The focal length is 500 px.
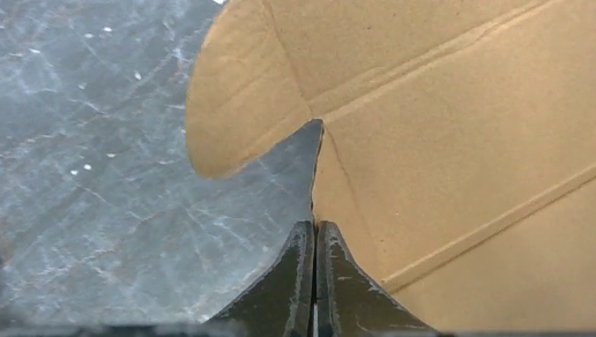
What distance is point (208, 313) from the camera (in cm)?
25.6

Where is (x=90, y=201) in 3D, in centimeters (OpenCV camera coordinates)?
(-10.8, 1.7, 26.6)

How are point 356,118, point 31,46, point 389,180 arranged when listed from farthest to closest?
point 31,46 > point 389,180 > point 356,118

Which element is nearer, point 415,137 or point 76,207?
point 415,137

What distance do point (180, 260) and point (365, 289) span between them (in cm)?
18.5

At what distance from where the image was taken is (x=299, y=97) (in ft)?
0.468

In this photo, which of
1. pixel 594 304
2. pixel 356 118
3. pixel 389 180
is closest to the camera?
pixel 356 118

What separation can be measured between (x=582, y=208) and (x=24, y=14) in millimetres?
323

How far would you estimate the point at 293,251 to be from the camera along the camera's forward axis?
0.118 meters

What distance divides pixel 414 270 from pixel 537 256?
0.075m

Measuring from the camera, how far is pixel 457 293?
0.256 metres

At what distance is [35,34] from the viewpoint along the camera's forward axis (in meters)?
0.281

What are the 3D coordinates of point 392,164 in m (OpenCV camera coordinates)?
(0.033, -0.001, 0.173)

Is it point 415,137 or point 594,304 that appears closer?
point 415,137

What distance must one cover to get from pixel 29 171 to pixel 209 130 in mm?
178

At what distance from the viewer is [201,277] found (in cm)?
25.9

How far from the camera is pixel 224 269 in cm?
25.9

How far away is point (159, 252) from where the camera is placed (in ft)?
0.857

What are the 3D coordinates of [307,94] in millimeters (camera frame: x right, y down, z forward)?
(3, -21, 143)

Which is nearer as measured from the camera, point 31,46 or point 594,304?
point 594,304

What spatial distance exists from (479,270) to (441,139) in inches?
4.58

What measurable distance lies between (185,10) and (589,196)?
0.801 ft

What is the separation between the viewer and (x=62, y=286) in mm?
259
